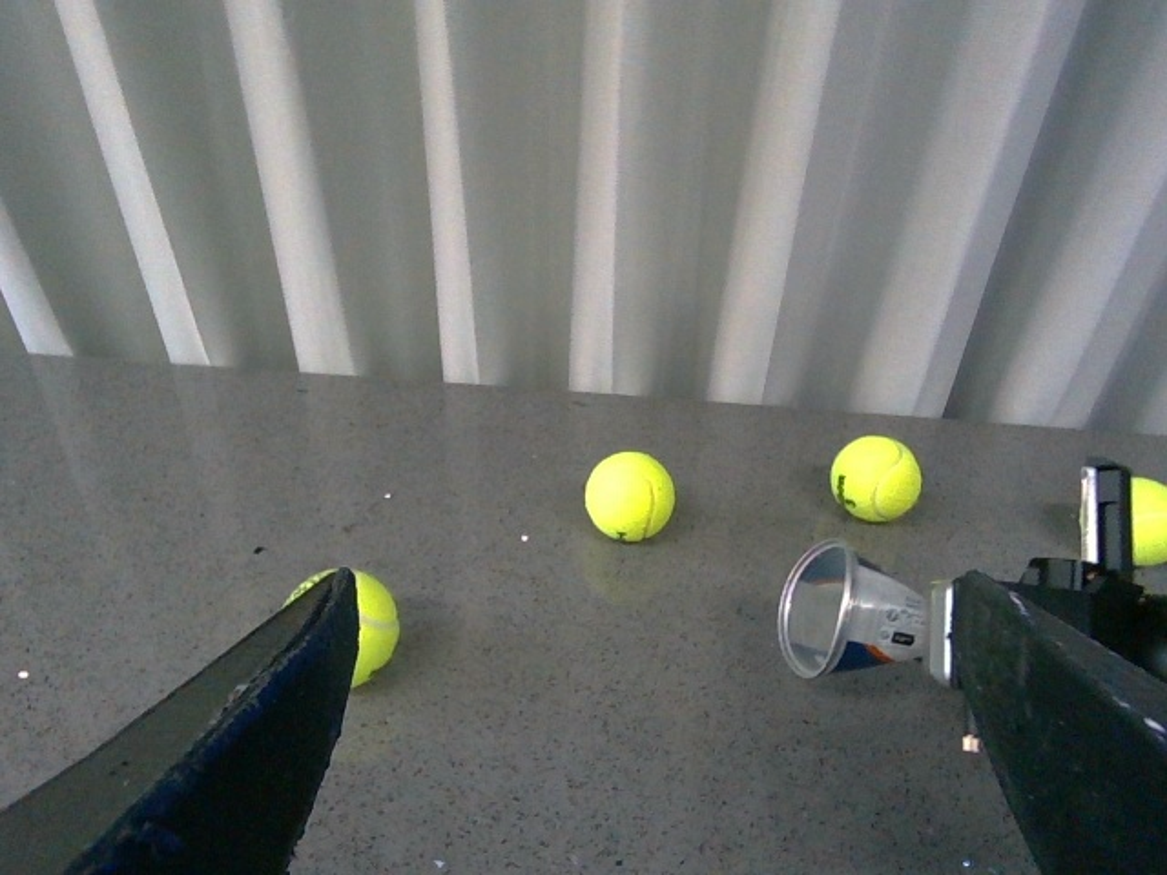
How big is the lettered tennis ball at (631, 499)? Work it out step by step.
True size ≈ 6.6 cm
Edges: (610, 456), (650, 536)
Apparent size = √((650 − 610)² + (536 − 456)²) = 89 px
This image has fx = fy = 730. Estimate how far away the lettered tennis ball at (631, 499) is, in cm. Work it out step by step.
Depth = focal length × true size / apparent size = 730 × 6.6 / 89 = 54.1 cm
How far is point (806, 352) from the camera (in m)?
0.741
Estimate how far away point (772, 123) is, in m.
0.622
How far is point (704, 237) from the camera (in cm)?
68.8
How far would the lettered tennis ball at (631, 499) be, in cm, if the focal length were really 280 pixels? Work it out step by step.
Depth = focal length × true size / apparent size = 280 × 6.6 / 89 = 20.8 cm
